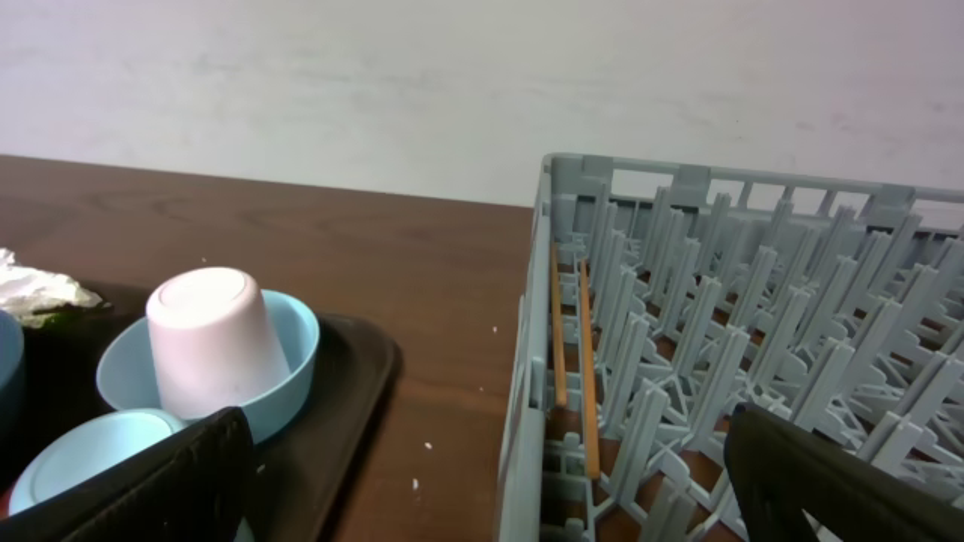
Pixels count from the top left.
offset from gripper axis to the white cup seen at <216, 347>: left: 13.6 cm, down: 7.0 cm
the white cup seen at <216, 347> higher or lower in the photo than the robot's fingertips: higher
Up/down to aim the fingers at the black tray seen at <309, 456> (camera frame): down
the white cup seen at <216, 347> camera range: 25.1 cm
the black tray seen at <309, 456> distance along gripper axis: 13.7 cm
